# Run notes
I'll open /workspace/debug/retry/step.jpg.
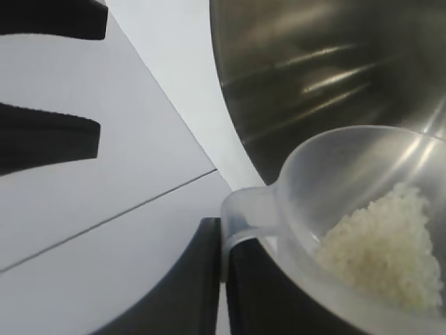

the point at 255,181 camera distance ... 42.5 cm
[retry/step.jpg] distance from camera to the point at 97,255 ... 39.9 cm
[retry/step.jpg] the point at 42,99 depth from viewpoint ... 49.7 cm
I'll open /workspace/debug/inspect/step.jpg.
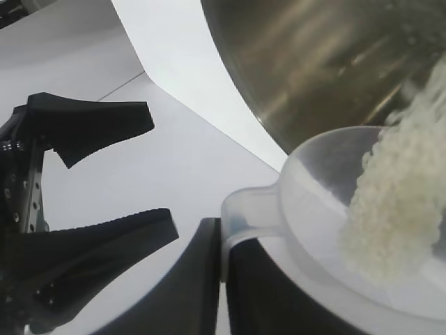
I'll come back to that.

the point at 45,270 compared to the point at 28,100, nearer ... the point at 45,270
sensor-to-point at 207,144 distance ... 56.7 cm
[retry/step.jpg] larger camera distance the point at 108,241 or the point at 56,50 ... the point at 56,50
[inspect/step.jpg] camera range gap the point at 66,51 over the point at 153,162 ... 27.0 cm
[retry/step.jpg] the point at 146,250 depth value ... 41.2 cm
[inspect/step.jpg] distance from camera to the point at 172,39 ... 47.3 cm
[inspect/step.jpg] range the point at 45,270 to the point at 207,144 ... 43.0 cm
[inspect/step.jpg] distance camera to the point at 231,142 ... 55.8 cm
